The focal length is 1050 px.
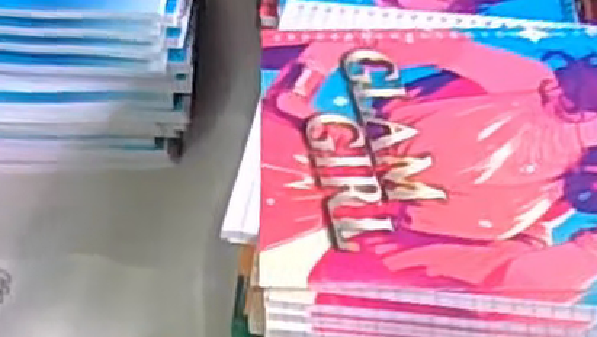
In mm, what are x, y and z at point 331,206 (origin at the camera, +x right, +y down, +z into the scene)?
(12, 14, 385)

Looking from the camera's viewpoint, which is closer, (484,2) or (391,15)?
(391,15)

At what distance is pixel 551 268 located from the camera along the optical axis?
0.365 m

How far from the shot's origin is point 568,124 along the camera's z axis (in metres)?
0.421

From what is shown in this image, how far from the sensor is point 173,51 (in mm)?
585

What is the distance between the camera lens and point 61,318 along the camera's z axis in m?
0.538

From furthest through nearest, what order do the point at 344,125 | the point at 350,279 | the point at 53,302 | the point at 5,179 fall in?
the point at 5,179 → the point at 53,302 → the point at 344,125 → the point at 350,279

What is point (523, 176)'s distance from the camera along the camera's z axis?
1.309 feet

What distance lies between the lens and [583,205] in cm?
38.9

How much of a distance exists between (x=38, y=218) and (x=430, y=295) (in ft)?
0.971

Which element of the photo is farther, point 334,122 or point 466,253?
point 334,122

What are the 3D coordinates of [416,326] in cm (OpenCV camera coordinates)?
(3.9, 5.3, 37.0)

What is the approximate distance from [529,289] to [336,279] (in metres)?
0.063

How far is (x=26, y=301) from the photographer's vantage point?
1.786 ft

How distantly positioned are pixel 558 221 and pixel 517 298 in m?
0.035

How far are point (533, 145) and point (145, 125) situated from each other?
0.258 metres

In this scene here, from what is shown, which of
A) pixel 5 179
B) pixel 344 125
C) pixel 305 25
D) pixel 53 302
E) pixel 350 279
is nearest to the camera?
pixel 350 279

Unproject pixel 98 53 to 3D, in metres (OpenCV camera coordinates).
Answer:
(-0.110, -0.063, 0.564)

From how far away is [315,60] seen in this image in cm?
44.8

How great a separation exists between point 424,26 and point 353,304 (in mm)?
149

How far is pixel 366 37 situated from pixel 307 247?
12.5 cm

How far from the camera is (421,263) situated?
365 millimetres
